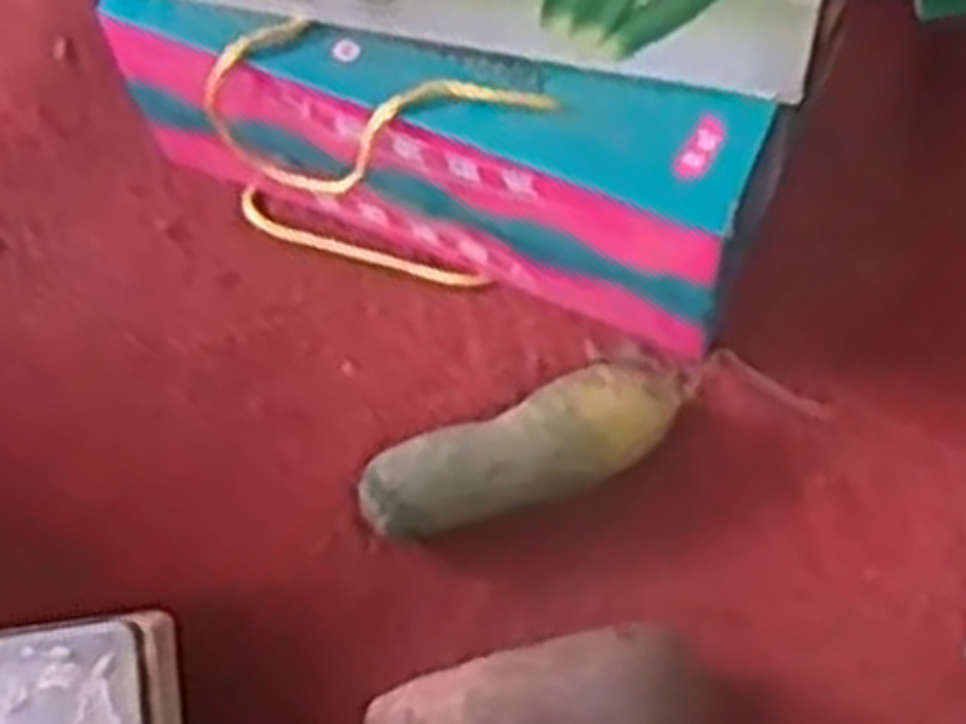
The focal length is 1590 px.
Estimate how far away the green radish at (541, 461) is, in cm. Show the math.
Endpoints: (364, 520), (689, 385)
Actual size ≈ 18.5 cm
Size in pixels = √((689 − 364)² + (520 − 385)²) = 352 px
Depth = focal length × actual size / size in pixels = 1590 × 18.5 / 352 = 83.6 cm
